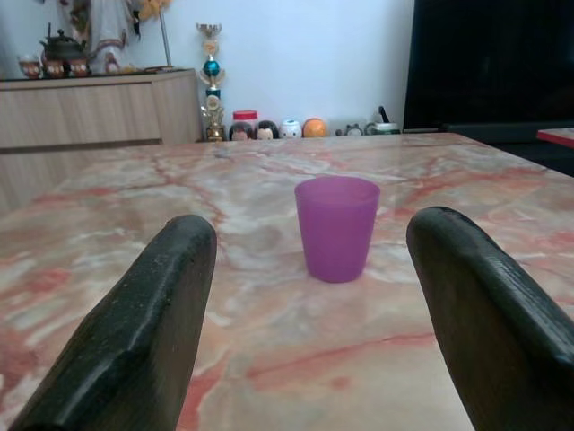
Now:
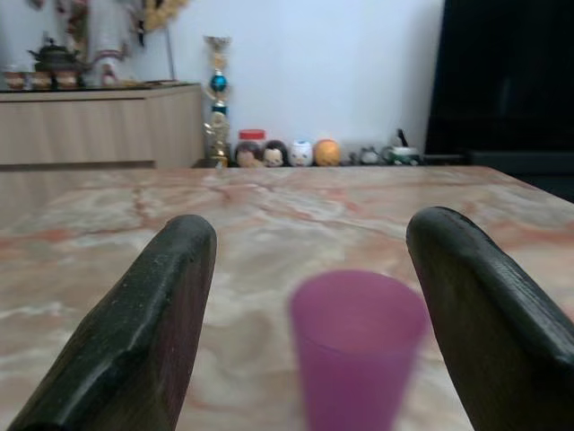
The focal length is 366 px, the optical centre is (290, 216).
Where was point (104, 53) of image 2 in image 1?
[106, 42]
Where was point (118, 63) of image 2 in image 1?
[119, 51]
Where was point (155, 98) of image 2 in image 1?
[159, 82]
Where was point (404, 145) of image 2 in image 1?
[385, 121]
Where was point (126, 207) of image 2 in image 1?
[149, 171]
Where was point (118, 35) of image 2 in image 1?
[118, 25]
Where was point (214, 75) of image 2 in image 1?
[207, 61]
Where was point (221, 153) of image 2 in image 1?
[216, 133]
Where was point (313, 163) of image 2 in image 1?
[302, 137]
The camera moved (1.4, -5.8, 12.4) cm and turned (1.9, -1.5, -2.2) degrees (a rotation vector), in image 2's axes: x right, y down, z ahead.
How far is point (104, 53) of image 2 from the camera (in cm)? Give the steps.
Same point in image 1: (106, 42)
Lens distortion: small
Corrected for the turn = (106, 42) rotated by (-1.9, 1.5, 2.2) degrees = (127, 52)
Parallax in x = 127 - 104 = 23 px
Pixels from centre = 127 - 290 = -163 px
Depth = (focal length * move right - pixels from centre * move ahead) / parallax = (366 * 1.4 - (-163) * 12.4) / 23 = (512.4 - (-2021.2)) / 23 = 2533.6 / 23 = 110.2 cm
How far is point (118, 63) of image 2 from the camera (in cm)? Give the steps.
Same point in image 1: (119, 51)
Lens distortion: small
Corrected for the turn = (119, 51) rotated by (-1.9, 1.5, 2.2) degrees = (139, 61)
Parallax in x = 139 - 118 = 21 px
Pixels from centre = 139 - 290 = -151 px
Depth = (focal length * move right - pixels from centre * move ahead) / parallax = (366 * 1.4 - (-151) * 12.4) / 21 = (512.4 - (-1872.4)) / 21 = 2384.8 / 21 = 113.6 cm
